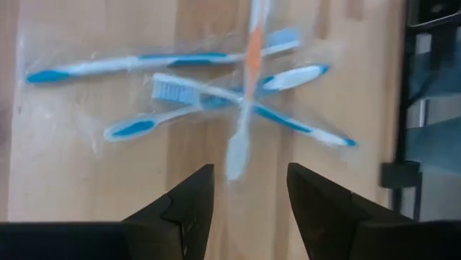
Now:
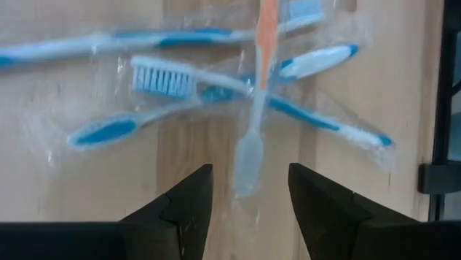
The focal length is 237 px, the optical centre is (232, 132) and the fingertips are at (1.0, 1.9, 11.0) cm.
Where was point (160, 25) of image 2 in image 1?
[173, 50]
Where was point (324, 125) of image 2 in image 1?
[299, 128]
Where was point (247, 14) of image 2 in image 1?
[239, 41]
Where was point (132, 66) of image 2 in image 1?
[153, 81]
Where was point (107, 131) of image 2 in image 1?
[133, 127]
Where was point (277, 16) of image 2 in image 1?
[263, 43]
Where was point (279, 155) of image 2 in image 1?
[262, 151]
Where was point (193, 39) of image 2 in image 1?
[197, 60]
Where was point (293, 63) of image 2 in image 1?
[274, 79]
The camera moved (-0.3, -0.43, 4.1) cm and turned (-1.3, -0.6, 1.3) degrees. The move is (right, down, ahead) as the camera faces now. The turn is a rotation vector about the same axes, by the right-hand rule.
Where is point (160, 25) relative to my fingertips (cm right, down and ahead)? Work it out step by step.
In image 1: (173, 50)
Lens distortion: small
Without the rotation = (173, 50) rotated by (1.3, 0.6, -1.3) degrees = (173, 45)
Disparity in y = 45 - 25 = 20 px
Pixels from centre = 45 - 132 = -87 px
Depth = (focal length * move down - pixels from centre * move ahead) / disparity = (237 * (-0.43) - (-87) * 4.1) / 20 = (-101.91 - (-356.7)) / 20 = 254.79 / 20 = 12.7 cm
Right of the camera = (x - centre x) * depth / focal length = (160 - 232) * 12.7 / 237 = -3.9 cm
Down from the camera = (y - centre y) * depth / focal length = (25 - 132) * 12.7 / 237 = -5.7 cm
Offset = (right, down, depth) - fingertips = (-3.9, -5.7, 12.7) - (1.0, 1.9, 11.0) = (-4.9, -7.6, 1.7) cm
Between the fingers? no
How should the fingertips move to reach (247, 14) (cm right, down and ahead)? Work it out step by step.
In image 1: (239, 41)
Lens distortion: small
Without the rotation = (239, 41) rotated by (1.3, 0.6, -1.3) degrees = (239, 35)
Disparity in y = 35 - 14 = 21 px
Pixels from centre = 35 - 132 = -97 px
Depth = (focal length * move down - pixels from centre * move ahead) / disparity = (237 * (-0.43) - (-97) * 4.1) / 21 = (-101.91 - (-397.7)) / 21 = 295.79 / 21 = 14.1 cm
Right of the camera = (x - centre x) * depth / focal length = (247 - 232) * 14.1 / 237 = 0.9 cm
Down from the camera = (y - centre y) * depth / focal length = (14 - 132) * 14.1 / 237 = -7.0 cm
Offset = (right, down, depth) - fingertips = (0.9, -7.0, 14.1) - (1.0, 1.9, 11.0) = (-0.1, -8.9, 3.1) cm
Between the fingers? no
